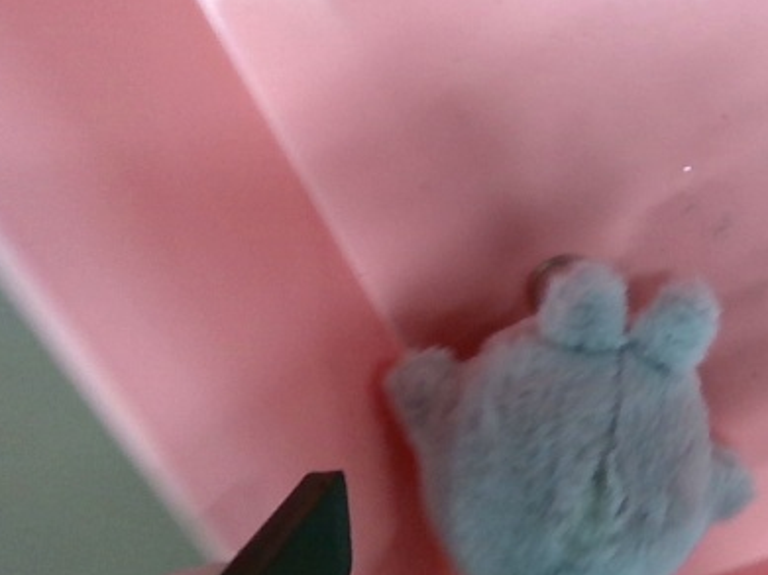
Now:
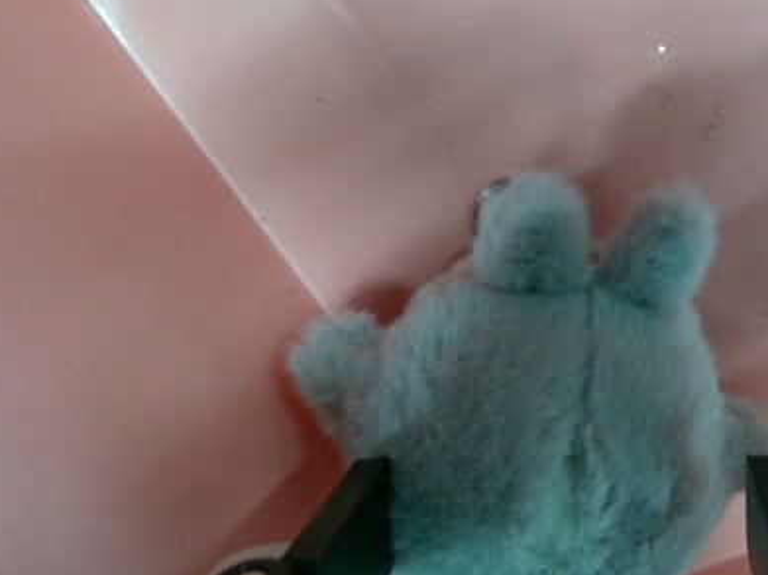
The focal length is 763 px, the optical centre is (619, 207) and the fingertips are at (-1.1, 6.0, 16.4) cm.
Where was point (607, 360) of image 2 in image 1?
[630, 406]
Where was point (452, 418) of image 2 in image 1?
[513, 437]
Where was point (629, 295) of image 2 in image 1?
[650, 360]
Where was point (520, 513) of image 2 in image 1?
[556, 512]
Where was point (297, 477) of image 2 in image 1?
[384, 467]
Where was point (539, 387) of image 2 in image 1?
[578, 421]
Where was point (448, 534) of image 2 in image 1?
[501, 523]
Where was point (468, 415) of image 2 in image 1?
[525, 436]
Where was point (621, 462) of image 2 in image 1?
[633, 482]
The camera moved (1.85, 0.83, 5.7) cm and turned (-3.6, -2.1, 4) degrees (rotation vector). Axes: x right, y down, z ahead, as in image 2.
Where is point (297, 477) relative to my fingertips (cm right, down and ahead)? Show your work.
Same point in image 1: (384, 467)
Lens distortion: small
With the camera's turn undone = (384, 467) rotated by (3.6, 2.1, -4) degrees = (435, 426)
Parallax in x = 435 − 297 = 138 px
Pixels from centre = 435 − 619 = -184 px
Depth = (focal length × move right − pixels from centre × move ahead) ÷ parallax = (763 × 1.85 − (-184) × 5.7) ÷ 138 = (1411.55 − (-1048.8)) ÷ 138 = 2460.35 ÷ 138 = 17.8 cm
Right of the camera = (x − centre x) × depth ÷ focal length = (297 − 619) × 17.8 ÷ 763 = -7.5 cm
Down from the camera = (y − centre y) × depth ÷ focal length = (477 − 207) × 17.8 ÷ 763 = 6.3 cm
Offset = (right, down, depth) − fingertips = (-7.5, 6.3, 17.8) − (-1.1, 6.0, 16.4) = (-6.4, 0.3, 1.4) cm
Between the fingers? no
